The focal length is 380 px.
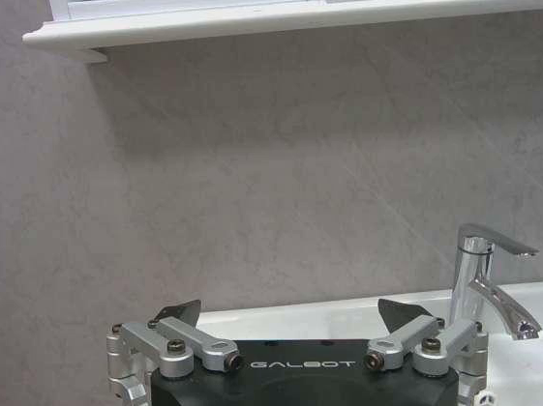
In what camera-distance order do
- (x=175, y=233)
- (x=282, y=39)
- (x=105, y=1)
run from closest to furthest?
(x=105, y=1)
(x=282, y=39)
(x=175, y=233)

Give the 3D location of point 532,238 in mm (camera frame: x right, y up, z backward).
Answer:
(392, -53, -565)

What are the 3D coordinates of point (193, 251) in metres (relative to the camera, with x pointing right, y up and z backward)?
(-0.115, -0.072, -0.555)

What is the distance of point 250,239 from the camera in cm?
55.2

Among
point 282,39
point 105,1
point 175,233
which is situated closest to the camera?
point 105,1

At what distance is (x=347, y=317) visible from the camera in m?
0.557

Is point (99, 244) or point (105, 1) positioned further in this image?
point (99, 244)

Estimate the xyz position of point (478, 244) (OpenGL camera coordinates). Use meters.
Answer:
(0.253, -0.050, -0.461)

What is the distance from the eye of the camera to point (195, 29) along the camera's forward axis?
380mm

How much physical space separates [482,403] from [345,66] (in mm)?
472

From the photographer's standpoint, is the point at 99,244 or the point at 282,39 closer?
the point at 282,39

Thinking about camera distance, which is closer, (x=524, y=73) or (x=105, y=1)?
(x=105, y=1)

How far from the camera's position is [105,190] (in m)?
0.531

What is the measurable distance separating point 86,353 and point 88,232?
0.204 meters

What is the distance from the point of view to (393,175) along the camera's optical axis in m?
0.536

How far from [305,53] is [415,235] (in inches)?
11.80

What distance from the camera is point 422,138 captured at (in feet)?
1.725

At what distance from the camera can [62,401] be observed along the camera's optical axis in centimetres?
60.9

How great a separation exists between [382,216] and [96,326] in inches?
18.37

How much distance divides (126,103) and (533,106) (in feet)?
1.800

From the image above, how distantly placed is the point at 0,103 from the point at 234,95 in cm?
30.9

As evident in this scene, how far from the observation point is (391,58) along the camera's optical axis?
501mm

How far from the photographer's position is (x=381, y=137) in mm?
524
